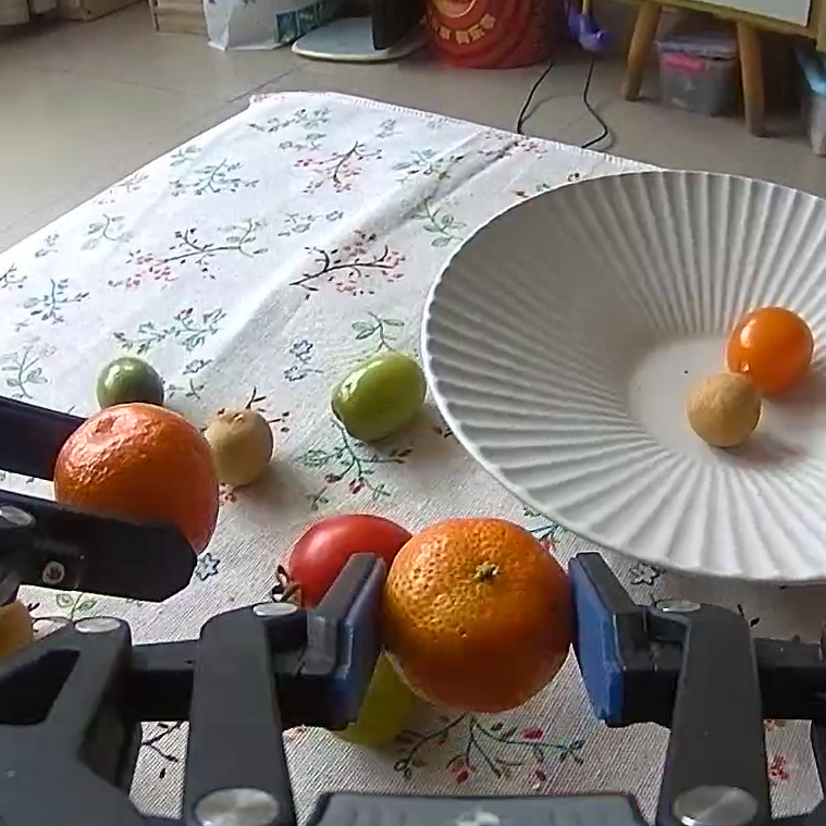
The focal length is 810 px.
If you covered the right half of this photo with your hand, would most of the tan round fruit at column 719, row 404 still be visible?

No

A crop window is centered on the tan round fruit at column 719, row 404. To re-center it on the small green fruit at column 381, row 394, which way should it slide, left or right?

Left

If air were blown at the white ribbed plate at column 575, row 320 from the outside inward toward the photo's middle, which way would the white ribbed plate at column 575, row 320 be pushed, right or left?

Left

